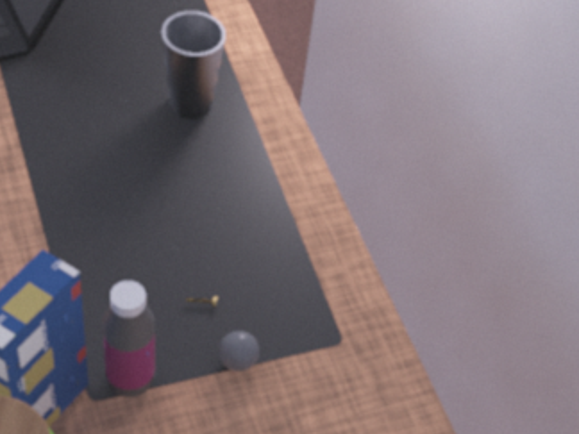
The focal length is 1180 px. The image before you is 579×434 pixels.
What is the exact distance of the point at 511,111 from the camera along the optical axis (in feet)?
4.673

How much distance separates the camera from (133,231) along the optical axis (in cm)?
126.1

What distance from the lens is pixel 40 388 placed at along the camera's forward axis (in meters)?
1.047

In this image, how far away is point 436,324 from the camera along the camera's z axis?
1787 mm

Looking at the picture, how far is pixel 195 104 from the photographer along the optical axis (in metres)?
1.346

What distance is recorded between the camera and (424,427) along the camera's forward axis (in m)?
1.147

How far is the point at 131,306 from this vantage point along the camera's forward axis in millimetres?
1034

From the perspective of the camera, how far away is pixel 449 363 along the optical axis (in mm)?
1773

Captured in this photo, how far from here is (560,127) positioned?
1.324m
